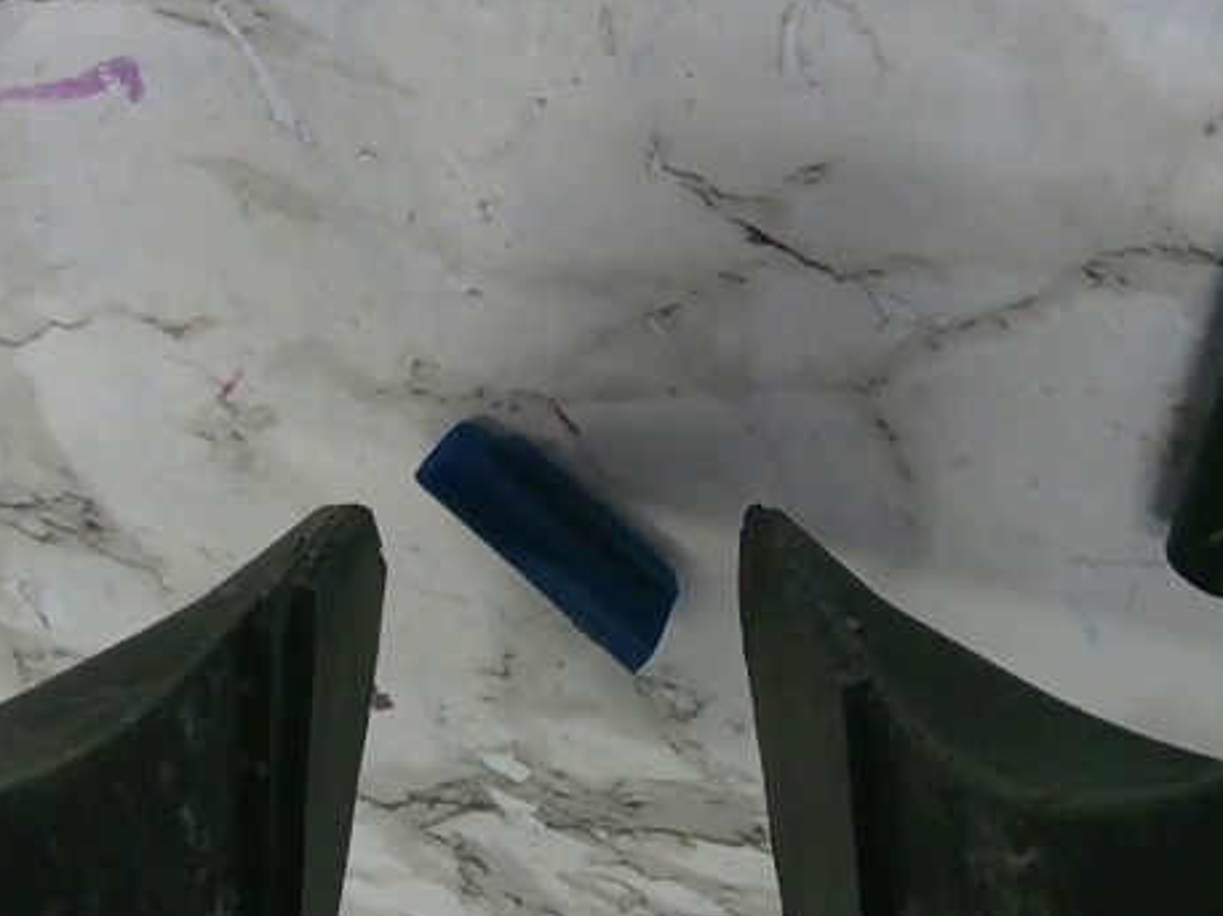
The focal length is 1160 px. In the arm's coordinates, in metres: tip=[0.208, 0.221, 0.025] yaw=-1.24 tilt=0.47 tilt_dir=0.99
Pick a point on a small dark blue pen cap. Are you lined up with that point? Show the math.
Small dark blue pen cap: pixel (546, 524)
Where the gripper would land: (582, 484)
Offset right in the picture ≈ -0.004 m
Offset up in the picture ≈ -0.004 m
Picture right, in the arm's axes = (cos(yaw), sin(yaw)) = (cos(-1.24), sin(-1.24)) = (0.325, -0.946)
Picture up, in the arm's axes = (-sin(yaw), cos(yaw)) = (0.946, 0.325)
Move = offset right * picture right + offset up * picture up = -0.004 * (0.325, -0.946) + (-0.004) * (0.946, 0.325) = (-0.005, 0.002) m
New position = tip + move = (0.208, 0.221) + (-0.005, 0.002) = (0.203, 0.223) m
Distance to move = sqrt((-0.005)^2 + 0.002^2) = 0.005 m
Lined up (within 0.02 m)? 0.005 < 0.02, so yes
